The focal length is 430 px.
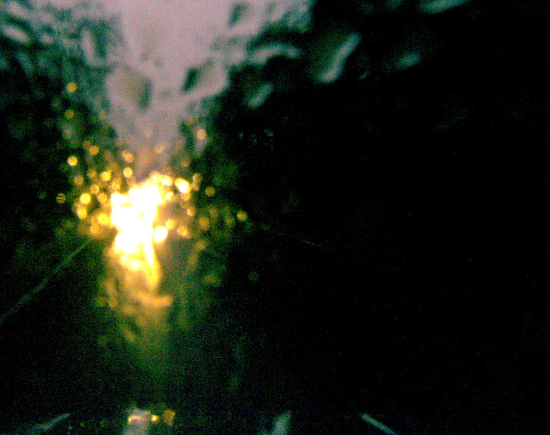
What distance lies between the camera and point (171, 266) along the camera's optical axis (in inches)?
365

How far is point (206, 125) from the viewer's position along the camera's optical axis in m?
65.7

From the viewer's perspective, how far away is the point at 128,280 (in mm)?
7744

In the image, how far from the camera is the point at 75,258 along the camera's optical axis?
33.7 ft

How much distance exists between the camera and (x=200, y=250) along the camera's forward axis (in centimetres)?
1177

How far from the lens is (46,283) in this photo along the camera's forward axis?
290 inches

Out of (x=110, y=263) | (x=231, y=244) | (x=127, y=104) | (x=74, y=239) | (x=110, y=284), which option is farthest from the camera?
(x=127, y=104)

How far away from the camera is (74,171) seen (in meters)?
48.8

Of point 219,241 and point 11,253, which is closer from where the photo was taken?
point 11,253

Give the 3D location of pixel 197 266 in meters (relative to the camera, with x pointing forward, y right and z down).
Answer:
(9.16, -1.57, 1.05)

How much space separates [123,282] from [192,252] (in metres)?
3.65

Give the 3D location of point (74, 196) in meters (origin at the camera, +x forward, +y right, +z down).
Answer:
(50.89, -24.70, -2.56)

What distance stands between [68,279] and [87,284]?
76 cm

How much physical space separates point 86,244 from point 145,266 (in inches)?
195

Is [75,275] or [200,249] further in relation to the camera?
[200,249]

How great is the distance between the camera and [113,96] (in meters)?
34.6

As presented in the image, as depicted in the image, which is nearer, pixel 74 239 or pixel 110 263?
pixel 110 263

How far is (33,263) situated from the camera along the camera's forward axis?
9730mm

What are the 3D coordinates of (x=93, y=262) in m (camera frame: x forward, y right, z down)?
(9.58, -4.14, 1.10)

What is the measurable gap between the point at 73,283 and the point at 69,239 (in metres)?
8.49

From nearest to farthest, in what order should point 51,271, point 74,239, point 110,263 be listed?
1. point 51,271
2. point 110,263
3. point 74,239

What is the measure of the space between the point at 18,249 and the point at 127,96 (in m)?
28.3

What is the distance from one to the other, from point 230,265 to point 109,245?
5231 mm
